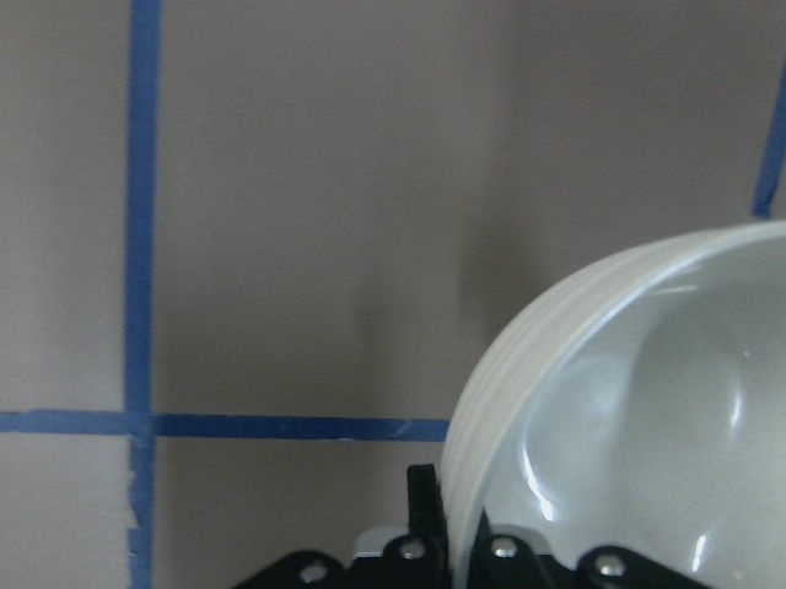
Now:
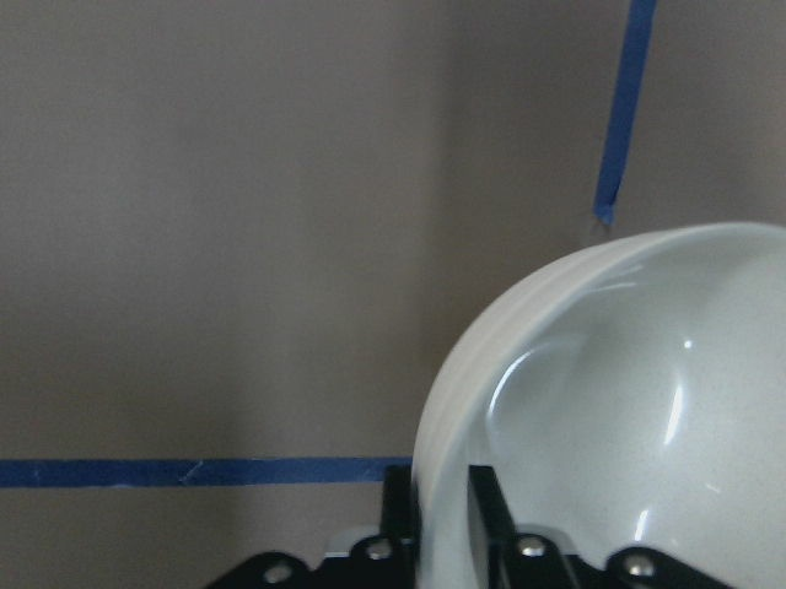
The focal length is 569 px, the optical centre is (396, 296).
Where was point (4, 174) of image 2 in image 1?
[278, 192]
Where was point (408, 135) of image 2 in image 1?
[590, 149]
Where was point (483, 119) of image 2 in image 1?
[654, 133]
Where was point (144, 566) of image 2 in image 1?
[364, 507]
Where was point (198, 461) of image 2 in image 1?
[410, 422]
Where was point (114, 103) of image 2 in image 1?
[361, 133]
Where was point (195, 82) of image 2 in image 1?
[423, 114]
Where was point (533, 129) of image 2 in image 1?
[697, 140]
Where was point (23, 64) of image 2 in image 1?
[297, 105]
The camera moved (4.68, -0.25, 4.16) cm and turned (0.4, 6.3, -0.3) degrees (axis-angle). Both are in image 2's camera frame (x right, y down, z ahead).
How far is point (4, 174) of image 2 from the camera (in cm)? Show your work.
Same point in image 1: (278, 192)
Lens distortion: small
Without the rotation = (278, 192) rotated by (-0.4, -6.3, 0.3) degrees = (212, 192)
Disparity in x = 212 - 4 = 208 px
Pixels from centre = 212 - 396 = -184 px
Depth = (focal length × move right - pixels from centre × move ahead) / disparity = (569 × 4.68 - (-184) × 4.16) / 208 = (2662.92 - (-765.44)) / 208 = 3428.36 / 208 = 16.5 cm
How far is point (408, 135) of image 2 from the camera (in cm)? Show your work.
Same point in image 1: (590, 149)
Lens distortion: small
Without the rotation = (590, 149) rotated by (-0.4, -6.3, 0.3) degrees = (523, 158)
Disparity in x = 523 - 408 = 115 px
Pixels from centre = 523 - 396 = 127 px
Depth = (focal length × move right - pixels from centre × move ahead) / disparity = (569 × 4.68 - 127 × 4.16) / 115 = (2662.92 - 528.32) / 115 = 2134.6 / 115 = 18.6 cm
